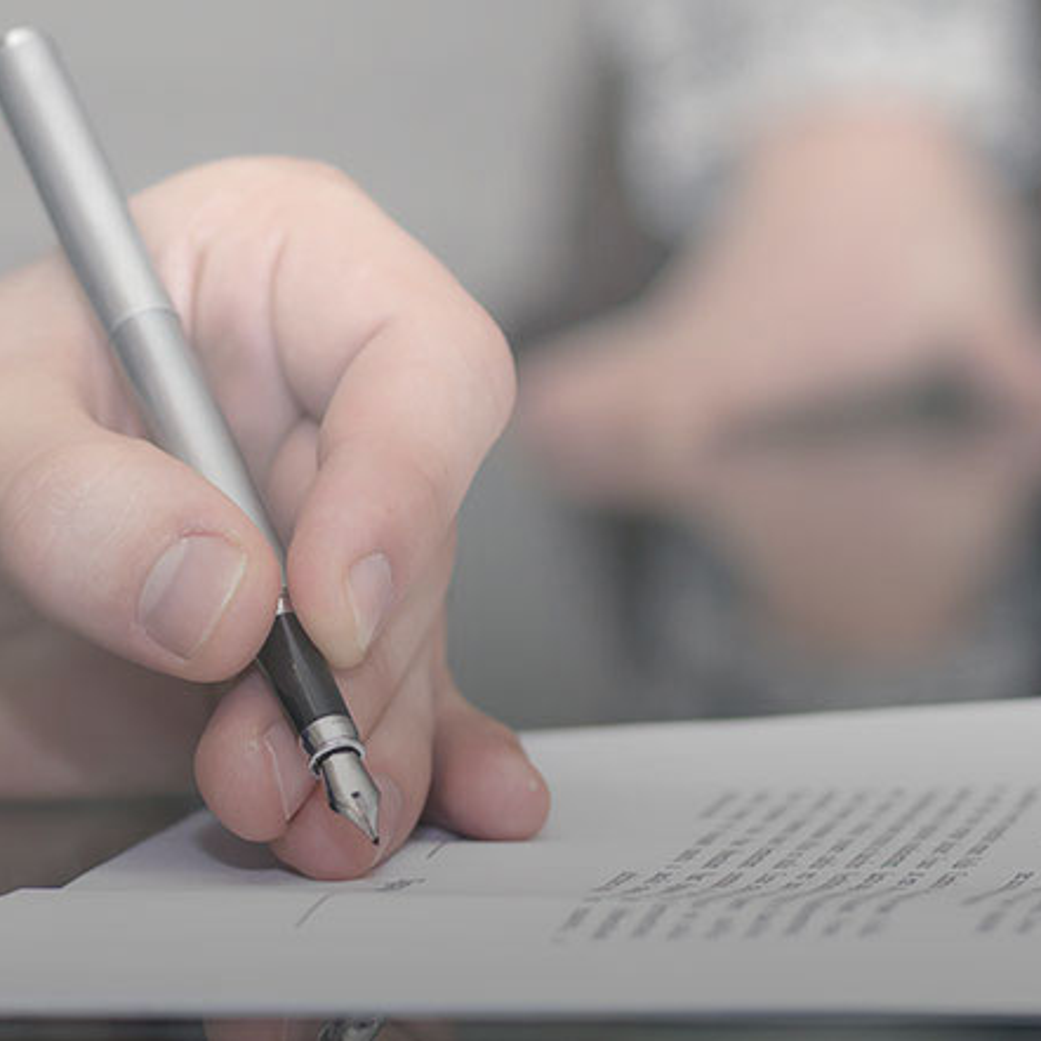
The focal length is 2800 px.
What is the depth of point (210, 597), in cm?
31.7
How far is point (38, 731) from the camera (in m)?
0.40
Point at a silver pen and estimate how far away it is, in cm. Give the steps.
Location: (166, 378)
Opposite edges: (8, 34), (375, 844)
Apparent size = sqrt((375 - 8)^2 + (844 - 34)^2) = 889 px
Actual size ≈ 11.7 cm
Depth = focal length * actual size / apparent size = 2800 * 11.7 / 889 = 36.9 cm
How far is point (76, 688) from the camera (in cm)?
39.2
